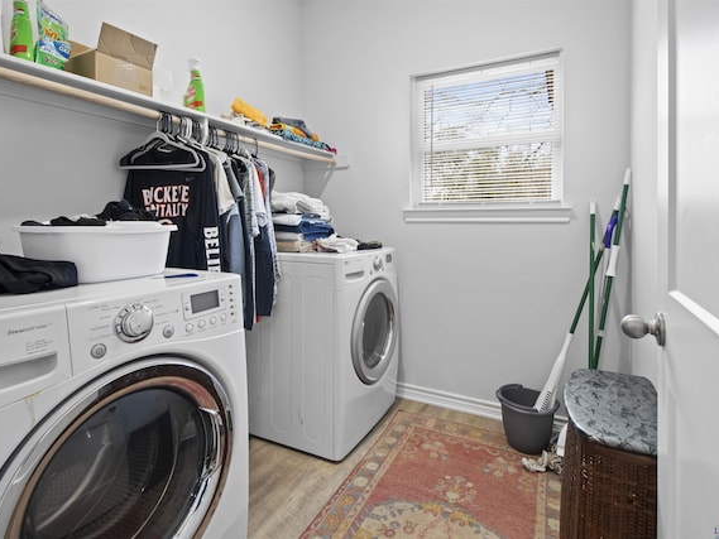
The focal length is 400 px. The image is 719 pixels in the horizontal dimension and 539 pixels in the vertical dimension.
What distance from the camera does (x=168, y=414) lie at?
3.41ft

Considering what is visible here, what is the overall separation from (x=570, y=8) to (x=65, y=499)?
2743mm

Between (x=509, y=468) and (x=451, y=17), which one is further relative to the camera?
(x=451, y=17)

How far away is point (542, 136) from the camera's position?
2214 mm

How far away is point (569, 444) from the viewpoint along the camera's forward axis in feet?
4.12

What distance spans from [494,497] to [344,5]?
2.92 meters

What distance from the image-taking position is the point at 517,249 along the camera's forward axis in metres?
2.24

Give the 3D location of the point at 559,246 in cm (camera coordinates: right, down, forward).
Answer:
(107, -12, 214)

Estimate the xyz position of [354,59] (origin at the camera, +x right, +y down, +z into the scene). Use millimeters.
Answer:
(-31, -1372, 2646)

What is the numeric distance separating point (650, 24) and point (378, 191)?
1540mm

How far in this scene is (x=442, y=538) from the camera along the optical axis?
4.78 ft

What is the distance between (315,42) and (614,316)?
2.53 m

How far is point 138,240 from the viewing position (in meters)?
1.14

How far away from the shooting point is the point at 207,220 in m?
1.65

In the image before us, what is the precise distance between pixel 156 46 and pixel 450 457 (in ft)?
7.22

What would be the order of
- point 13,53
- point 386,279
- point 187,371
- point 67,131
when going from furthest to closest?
point 386,279 > point 67,131 > point 13,53 > point 187,371

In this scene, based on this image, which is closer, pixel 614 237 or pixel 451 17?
pixel 614 237

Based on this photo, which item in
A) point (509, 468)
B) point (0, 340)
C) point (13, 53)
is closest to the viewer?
point (0, 340)

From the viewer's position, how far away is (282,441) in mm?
2052

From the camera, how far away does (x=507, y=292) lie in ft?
7.49

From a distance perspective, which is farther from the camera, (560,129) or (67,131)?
(560,129)

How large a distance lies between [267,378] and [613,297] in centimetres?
178

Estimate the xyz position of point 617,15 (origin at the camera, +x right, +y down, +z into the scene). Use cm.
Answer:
(124, -122, 192)
